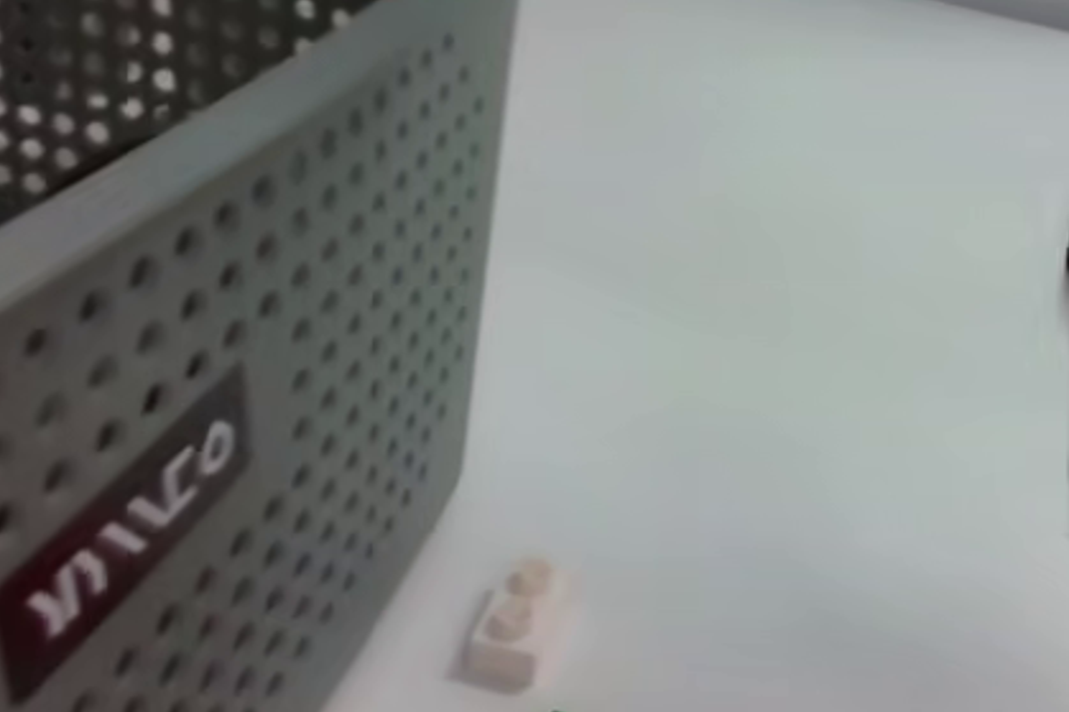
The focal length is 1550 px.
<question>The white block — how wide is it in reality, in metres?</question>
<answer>0.018 meters</answer>
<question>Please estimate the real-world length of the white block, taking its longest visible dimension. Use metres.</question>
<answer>0.032 meters</answer>
